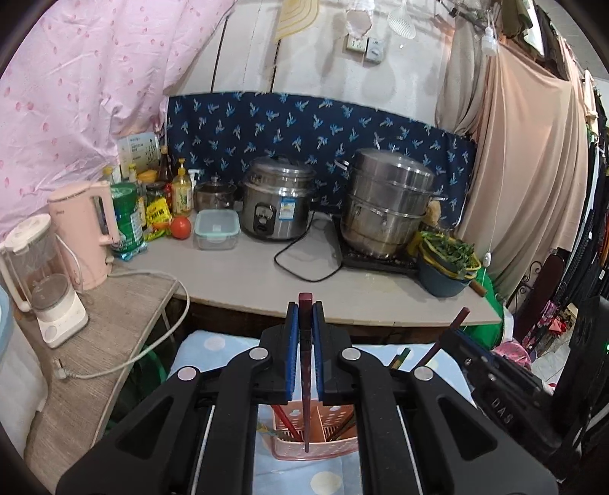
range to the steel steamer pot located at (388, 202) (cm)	63.6
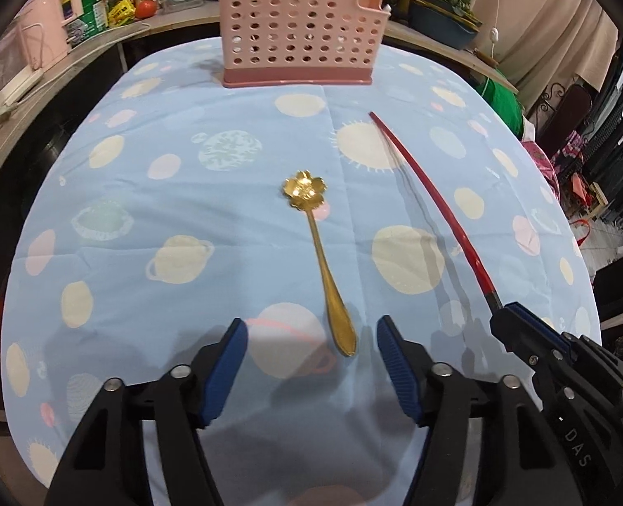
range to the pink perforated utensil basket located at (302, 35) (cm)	19.2
